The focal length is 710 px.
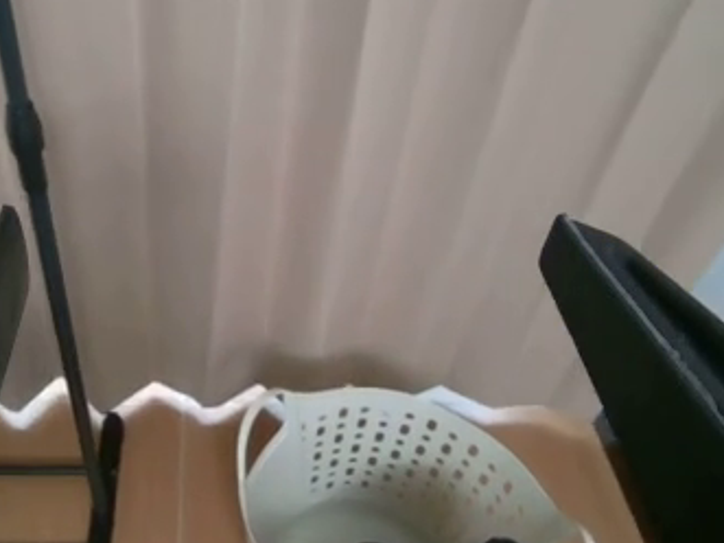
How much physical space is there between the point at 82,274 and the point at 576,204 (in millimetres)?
757

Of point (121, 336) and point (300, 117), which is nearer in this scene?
point (300, 117)

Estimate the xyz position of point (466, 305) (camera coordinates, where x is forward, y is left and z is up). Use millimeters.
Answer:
(1282, -175, -58)

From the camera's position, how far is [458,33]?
2.906ft

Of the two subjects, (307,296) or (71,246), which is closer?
(71,246)

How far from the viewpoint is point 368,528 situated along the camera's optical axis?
4.165ft

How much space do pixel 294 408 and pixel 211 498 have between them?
0.366m

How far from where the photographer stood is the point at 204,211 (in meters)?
1.012

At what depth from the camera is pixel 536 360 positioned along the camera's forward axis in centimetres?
142.5

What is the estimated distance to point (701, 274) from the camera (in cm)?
123.9

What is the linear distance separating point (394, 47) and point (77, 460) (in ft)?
3.055

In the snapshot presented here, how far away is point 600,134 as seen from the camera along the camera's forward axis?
3.419 feet

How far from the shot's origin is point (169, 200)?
1029 millimetres

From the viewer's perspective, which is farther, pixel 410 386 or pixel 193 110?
pixel 410 386

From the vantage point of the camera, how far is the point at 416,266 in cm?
117.9

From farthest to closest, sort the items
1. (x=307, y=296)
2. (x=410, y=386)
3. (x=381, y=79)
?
(x=410, y=386)
(x=307, y=296)
(x=381, y=79)

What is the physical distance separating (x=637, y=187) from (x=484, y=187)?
233 mm

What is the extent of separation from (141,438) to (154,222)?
49.1 centimetres

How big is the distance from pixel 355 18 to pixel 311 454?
26.34 inches

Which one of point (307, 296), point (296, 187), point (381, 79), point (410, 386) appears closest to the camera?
point (381, 79)

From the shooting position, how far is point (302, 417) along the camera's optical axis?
1077mm

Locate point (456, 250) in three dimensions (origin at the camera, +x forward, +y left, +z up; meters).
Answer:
(1.165, -0.142, 0.033)

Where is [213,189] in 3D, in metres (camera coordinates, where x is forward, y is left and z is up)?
(0.977, 0.206, 0.114)
